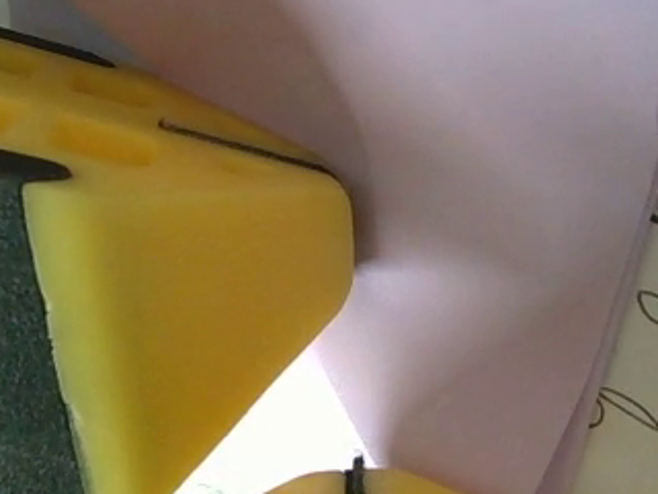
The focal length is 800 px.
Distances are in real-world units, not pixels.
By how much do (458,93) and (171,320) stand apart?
35mm

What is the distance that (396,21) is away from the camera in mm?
78

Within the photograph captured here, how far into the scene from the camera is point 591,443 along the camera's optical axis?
8.7 cm

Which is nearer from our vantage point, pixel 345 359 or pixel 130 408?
pixel 130 408

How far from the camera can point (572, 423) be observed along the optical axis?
0.088 m

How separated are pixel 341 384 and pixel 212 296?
0.124 ft

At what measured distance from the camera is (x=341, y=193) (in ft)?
0.287

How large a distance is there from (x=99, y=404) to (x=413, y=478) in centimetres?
3.6

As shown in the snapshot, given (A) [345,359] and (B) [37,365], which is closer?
(B) [37,365]

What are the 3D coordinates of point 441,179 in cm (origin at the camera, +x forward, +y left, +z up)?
(8.3, -1.2, 0.7)

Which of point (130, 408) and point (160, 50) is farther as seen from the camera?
point (160, 50)

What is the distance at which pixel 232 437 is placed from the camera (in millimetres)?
126

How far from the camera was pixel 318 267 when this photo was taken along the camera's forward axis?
87 mm

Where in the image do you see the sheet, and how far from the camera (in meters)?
(503, 187), 0.079 meters

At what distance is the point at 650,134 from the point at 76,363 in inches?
2.08

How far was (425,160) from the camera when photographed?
0.084 m

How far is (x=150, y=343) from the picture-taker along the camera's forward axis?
0.224 ft

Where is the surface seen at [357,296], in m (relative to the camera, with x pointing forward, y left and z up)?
(0.098, -0.004, -0.006)
